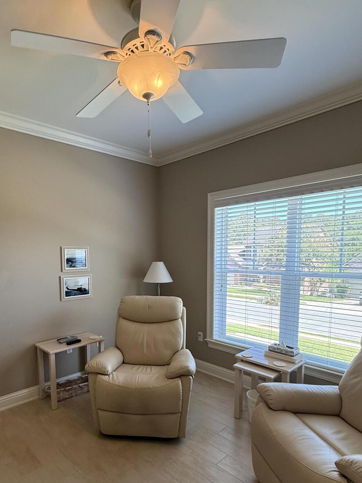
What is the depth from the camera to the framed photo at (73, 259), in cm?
324.4
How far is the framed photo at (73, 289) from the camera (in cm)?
327.4
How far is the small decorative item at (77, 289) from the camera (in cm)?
327.4
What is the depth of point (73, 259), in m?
3.232
